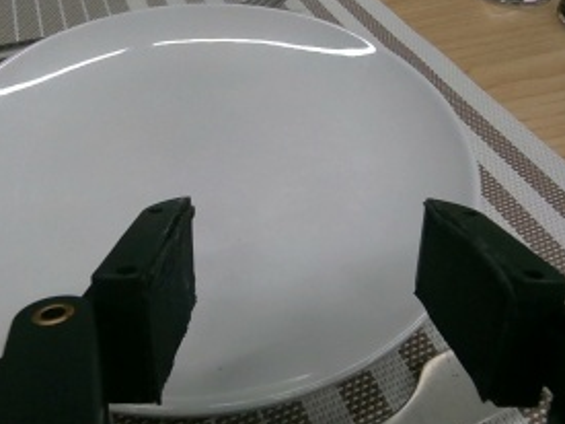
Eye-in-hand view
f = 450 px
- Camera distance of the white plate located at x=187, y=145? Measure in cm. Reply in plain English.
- The camera sees the white plate located at x=187, y=145 at a depth of 18.2 centimetres.
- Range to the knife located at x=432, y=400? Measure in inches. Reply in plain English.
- Along the camera's viewing axis, the knife located at x=432, y=400 is 5.0 inches out.
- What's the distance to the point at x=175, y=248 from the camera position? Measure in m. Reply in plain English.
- From where the picture was taken, the point at x=175, y=248 is about 0.081 metres away.
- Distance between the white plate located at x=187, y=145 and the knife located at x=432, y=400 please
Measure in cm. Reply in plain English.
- Measured in 3D, the distance from the white plate located at x=187, y=145 to the knife located at x=432, y=400 is 12.7 centimetres.
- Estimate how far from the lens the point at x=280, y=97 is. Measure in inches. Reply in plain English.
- In camera coordinates, the point at x=280, y=97 has a depth of 8.1 inches.
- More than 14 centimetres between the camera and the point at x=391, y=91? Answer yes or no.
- yes
